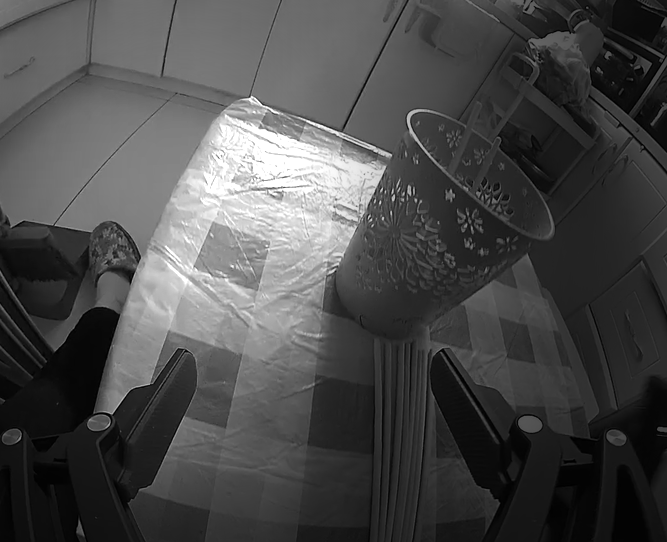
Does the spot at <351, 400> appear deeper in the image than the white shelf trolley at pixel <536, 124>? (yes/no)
no
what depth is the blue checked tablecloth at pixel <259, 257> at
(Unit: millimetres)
roughly 286mm
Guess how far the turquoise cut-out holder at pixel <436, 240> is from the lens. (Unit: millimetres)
roughly 198mm
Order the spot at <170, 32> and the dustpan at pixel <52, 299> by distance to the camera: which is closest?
the dustpan at pixel <52, 299>
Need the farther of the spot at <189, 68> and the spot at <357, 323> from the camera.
the spot at <189, 68>
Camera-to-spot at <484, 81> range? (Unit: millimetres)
roughly 963mm
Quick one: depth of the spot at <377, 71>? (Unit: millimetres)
roughly 993mm
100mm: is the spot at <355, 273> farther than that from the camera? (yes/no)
yes
